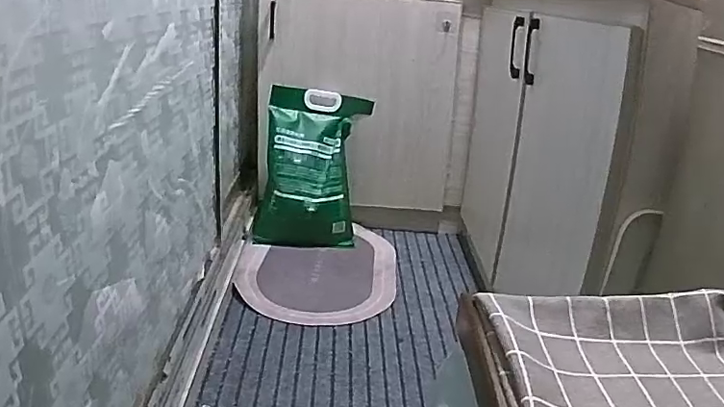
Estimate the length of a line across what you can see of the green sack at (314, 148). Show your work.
Real size ≈ 41.9 cm
Edges: (302, 245), (322, 91)
Size in pixels = √((322 − 302)² + (245 − 91)²) = 155 px
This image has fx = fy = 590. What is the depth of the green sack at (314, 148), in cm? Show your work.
Depth = focal length × real size ÷ size in pixels = 590 × 41.9 ÷ 155 = 159.5 cm
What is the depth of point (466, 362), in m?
0.390
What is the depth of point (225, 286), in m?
1.291
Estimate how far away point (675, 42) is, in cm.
58.6
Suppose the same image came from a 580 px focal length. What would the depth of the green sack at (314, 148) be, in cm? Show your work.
Depth = focal length × real size ÷ size in pixels = 580 × 41.9 ÷ 155 = 156.8 cm
